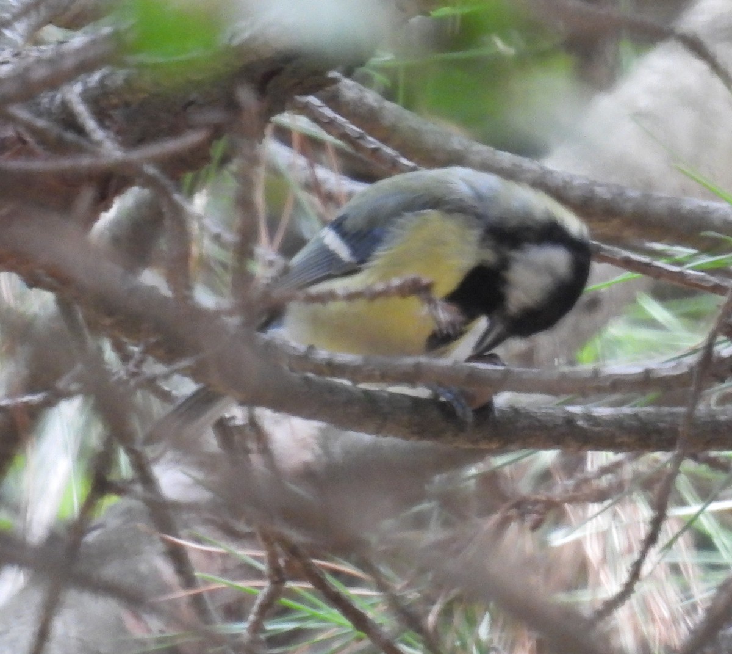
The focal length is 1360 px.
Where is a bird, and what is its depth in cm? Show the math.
Location: (440, 245)
Edge pixels: (171, 410), (584, 225)
Span in the image = sqrt((584 - 171)^2 + (410 - 225)^2) = 453 px
Real span: about 11.8 cm
Distance = focal length * real span / span in the image = 1360 * 11.8 / 453 = 35.4 cm
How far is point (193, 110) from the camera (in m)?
0.28
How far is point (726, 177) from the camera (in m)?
0.44
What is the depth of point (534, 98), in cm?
21.4
